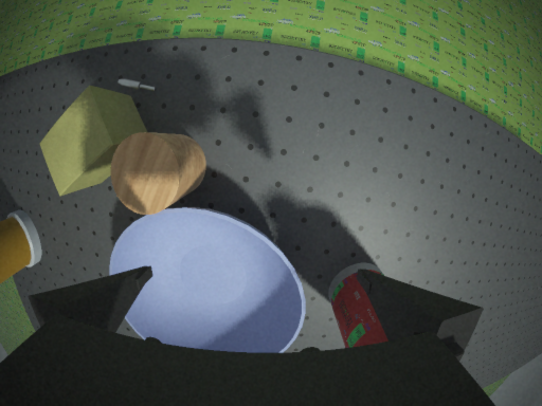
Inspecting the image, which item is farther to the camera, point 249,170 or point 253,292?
point 253,292

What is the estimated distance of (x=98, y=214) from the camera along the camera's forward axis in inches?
8.63

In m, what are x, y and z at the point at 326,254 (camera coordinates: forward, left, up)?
(0.227, -0.055, -0.051)

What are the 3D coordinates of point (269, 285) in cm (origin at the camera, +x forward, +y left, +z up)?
(22.2, 0.2, -8.1)

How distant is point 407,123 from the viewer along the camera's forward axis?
0.194 meters

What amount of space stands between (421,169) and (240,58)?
203 millimetres

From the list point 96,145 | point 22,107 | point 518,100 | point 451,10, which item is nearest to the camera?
point 96,145

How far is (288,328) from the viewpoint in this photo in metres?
0.198

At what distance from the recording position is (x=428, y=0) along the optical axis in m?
0.726

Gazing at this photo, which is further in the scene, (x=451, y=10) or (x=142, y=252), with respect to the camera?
(x=451, y=10)

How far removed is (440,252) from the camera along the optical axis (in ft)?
0.749

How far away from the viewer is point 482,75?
814 mm

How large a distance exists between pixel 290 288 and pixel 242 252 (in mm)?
57

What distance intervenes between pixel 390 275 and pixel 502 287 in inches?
10.55

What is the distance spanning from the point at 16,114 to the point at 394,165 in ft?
1.637

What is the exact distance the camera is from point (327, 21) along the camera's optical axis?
31.56 inches

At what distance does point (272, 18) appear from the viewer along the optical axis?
2.634 feet
